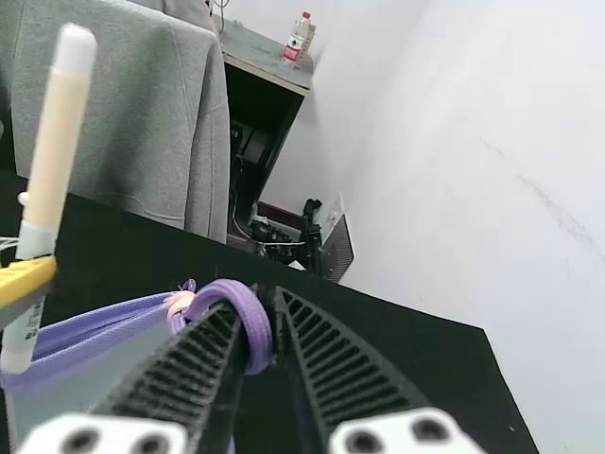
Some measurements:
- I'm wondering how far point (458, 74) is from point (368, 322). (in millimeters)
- Around 859 mm.
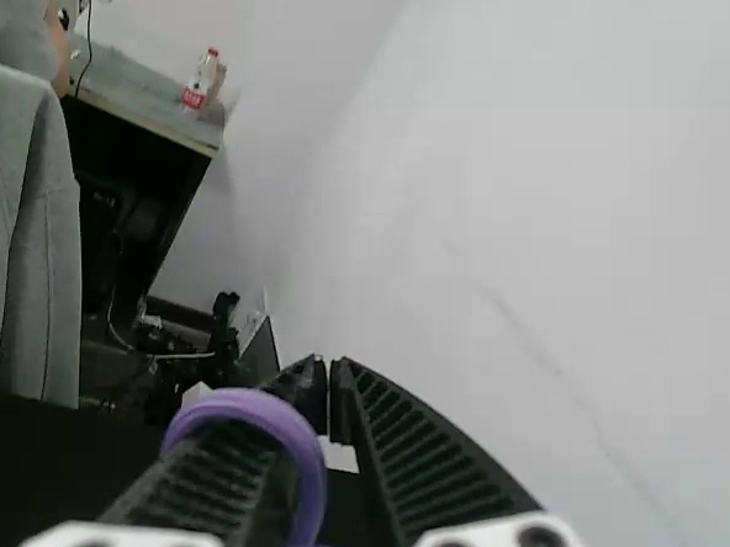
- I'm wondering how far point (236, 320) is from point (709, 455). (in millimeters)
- Around 1524 mm.
